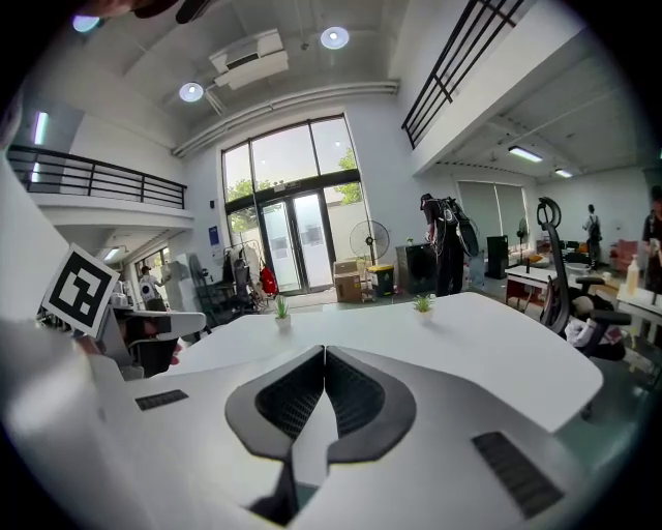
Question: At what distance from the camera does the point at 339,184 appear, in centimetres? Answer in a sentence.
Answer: The z-distance from the camera to the point at 339,184 is 338.6 centimetres.

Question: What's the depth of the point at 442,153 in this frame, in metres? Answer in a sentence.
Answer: The depth of the point at 442,153 is 2.048 metres.

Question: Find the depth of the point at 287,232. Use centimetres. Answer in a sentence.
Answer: From where the picture was taken, the point at 287,232 is about 368.5 centimetres away.

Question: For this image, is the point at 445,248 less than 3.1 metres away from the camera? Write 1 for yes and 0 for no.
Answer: 1

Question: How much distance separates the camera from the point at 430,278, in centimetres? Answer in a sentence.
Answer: The point at 430,278 has a depth from the camera of 255.2 centimetres.

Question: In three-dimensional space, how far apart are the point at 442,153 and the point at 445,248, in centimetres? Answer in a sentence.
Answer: Measured in 3D, the distance from the point at 442,153 to the point at 445,248 is 191.7 centimetres.

